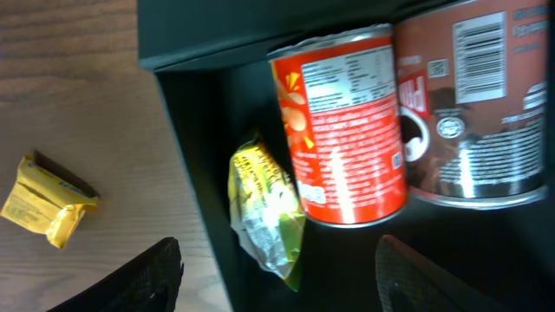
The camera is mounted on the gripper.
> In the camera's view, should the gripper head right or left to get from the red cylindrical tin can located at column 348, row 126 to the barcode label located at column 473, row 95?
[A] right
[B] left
[A]
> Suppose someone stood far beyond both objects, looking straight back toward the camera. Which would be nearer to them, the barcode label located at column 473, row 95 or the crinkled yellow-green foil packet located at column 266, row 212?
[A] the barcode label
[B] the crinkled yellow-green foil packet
[B]
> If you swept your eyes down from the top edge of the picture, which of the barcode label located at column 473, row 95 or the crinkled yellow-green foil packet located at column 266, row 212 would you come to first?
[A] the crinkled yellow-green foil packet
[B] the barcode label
[B]
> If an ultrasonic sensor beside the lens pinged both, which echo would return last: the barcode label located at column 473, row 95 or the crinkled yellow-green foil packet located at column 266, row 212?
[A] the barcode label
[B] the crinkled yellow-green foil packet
[B]
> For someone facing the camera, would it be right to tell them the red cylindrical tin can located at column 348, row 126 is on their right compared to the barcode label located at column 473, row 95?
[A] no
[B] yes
[B]
